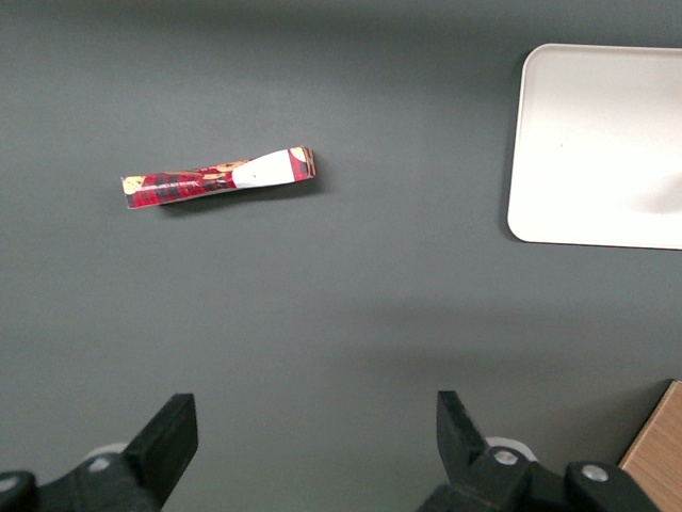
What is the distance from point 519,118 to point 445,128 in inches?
3.99

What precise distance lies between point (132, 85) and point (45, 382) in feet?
1.538

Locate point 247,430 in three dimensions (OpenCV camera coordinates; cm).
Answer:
(-15.0, 26.3, 64.3)

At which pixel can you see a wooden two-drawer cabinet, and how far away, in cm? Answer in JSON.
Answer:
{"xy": [656, 447], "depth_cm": 60.5}

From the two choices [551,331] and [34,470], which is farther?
[34,470]

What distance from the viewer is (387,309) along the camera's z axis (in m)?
0.611

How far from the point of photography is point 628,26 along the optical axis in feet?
1.809

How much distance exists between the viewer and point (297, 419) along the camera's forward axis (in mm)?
638

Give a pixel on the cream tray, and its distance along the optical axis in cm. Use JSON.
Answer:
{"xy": [597, 149], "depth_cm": 57.3}

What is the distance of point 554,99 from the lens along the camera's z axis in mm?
565

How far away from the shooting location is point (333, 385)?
0.629m

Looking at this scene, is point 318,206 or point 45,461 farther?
point 45,461

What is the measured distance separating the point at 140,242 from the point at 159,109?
192 millimetres

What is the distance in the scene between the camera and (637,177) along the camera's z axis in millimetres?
577

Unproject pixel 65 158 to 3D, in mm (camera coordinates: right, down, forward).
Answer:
(-399, -148, 588)

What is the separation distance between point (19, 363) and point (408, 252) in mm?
618

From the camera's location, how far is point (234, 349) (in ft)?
2.048

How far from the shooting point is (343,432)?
0.640 meters

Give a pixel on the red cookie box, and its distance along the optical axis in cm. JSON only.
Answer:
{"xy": [218, 177], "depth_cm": 53.5}
